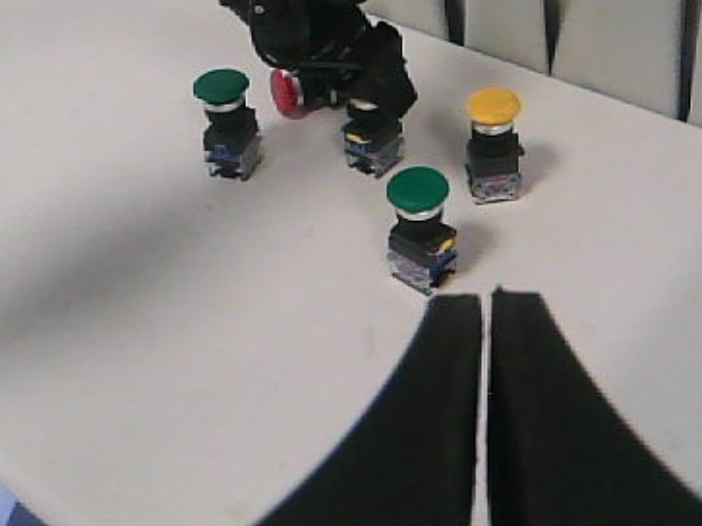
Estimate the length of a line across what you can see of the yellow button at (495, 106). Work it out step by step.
True size ~ 3.5 cm
Edges: (467, 106), (519, 106)
Size in pixels = 519 - 467 = 52 px
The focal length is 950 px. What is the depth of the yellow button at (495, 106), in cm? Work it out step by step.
Depth = focal length * true size / size in pixels = 950 * 3.5 / 52 = 63.9 cm
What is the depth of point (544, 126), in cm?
75.3
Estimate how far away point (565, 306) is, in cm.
60.5
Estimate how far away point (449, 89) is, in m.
0.795
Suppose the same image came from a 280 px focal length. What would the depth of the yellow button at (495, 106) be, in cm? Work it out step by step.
Depth = focal length * true size / size in pixels = 280 * 3.5 / 52 = 18.8 cm
